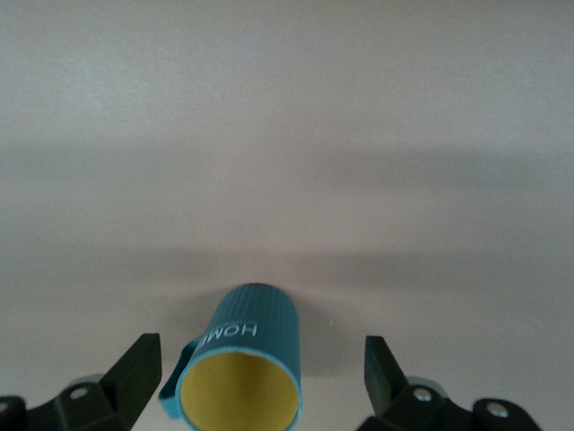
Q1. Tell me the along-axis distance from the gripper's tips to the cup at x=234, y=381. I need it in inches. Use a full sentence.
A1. The along-axis distance from the fingertips to the cup at x=234, y=381 works out to 4.8 in.

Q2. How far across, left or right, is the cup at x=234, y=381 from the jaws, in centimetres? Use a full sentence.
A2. The left/right gap between the gripper fingers and the cup at x=234, y=381 measures 3.5 cm left.

